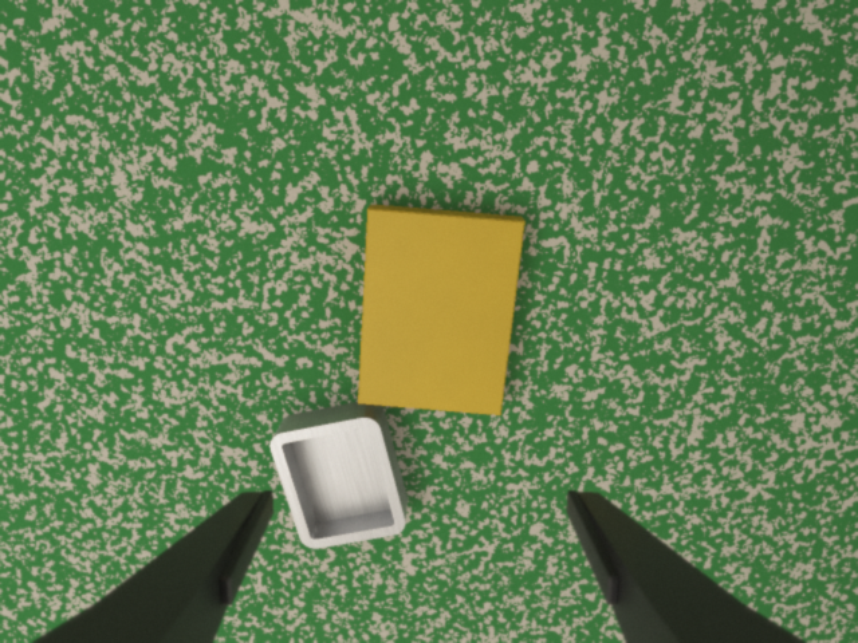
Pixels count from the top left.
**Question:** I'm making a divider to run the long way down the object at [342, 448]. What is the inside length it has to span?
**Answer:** 6 cm.

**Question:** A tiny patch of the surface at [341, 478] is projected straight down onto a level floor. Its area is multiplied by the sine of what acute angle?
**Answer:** 90 deg.

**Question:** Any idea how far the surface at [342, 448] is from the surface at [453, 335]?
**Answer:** 10 cm.

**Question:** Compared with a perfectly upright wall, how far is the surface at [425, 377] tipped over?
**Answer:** 90 deg.

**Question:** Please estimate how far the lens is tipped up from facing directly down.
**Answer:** 18 deg.

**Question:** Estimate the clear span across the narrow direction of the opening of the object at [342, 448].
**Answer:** 5 cm.

